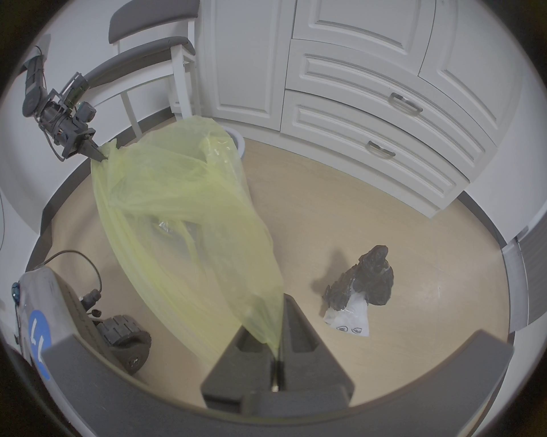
Operator: Tell me how far it is between the surface at x=270, y=226 and the surface at x=288, y=175. Use metres. Just the number.
Robot: 0.236
Operator: Can you measure the surface at x=321, y=300 to the surface at x=349, y=94? Use metres. Just the number.
Robot: 0.595
Operator: What's the distance from my viewpoint to the surface at x=342, y=115? Use metres. Just the number.
Robot: 0.416
Operator: Please report the distance between the lens and the surface at x=299, y=186. Use metres. Just the number.
Robot: 0.510
